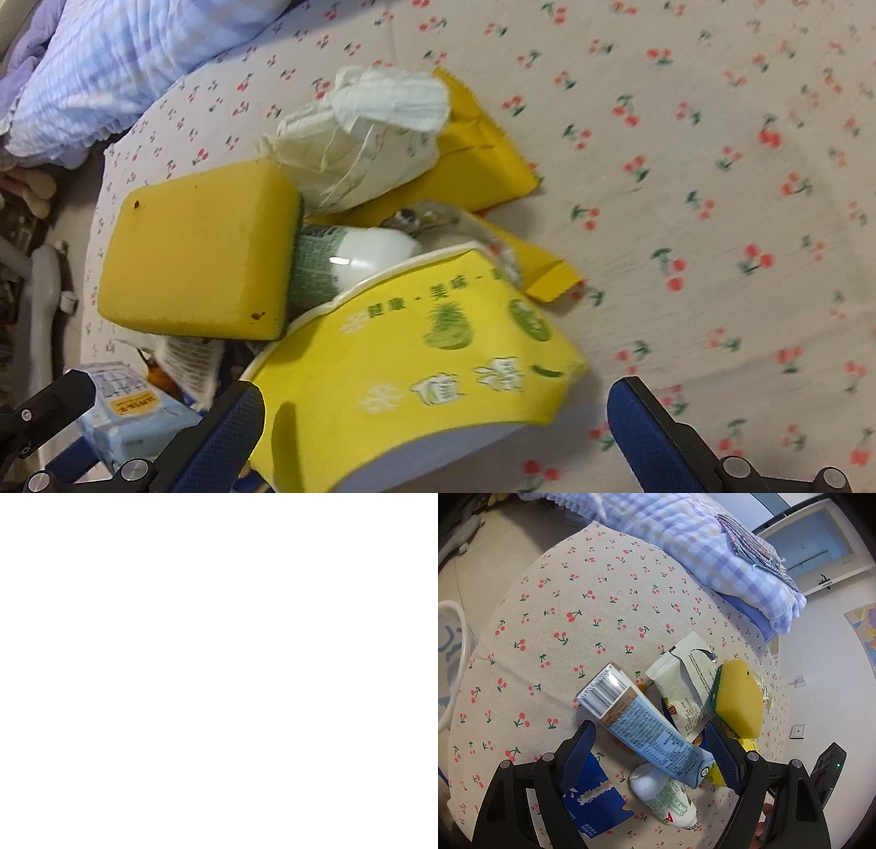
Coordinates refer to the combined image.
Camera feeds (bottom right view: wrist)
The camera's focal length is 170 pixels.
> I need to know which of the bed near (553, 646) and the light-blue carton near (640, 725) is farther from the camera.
the bed
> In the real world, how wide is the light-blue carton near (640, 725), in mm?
30 mm
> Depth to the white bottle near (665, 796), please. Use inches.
5.6 in
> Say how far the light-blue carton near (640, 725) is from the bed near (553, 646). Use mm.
118 mm
